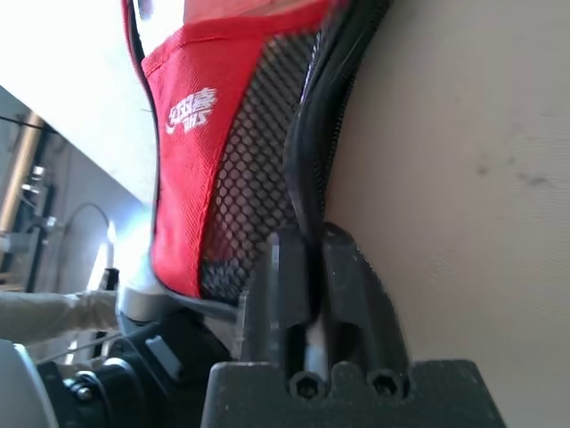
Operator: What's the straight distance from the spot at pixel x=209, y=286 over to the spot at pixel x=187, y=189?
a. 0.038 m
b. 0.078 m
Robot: a
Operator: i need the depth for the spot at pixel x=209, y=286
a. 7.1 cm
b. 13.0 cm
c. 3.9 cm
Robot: b
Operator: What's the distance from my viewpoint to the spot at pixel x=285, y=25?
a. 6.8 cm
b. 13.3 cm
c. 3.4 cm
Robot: b
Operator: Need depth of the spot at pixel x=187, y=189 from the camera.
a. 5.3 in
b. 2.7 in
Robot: a
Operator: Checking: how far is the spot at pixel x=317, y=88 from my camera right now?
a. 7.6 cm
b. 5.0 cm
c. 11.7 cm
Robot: c
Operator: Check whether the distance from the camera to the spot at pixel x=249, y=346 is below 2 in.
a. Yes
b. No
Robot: b
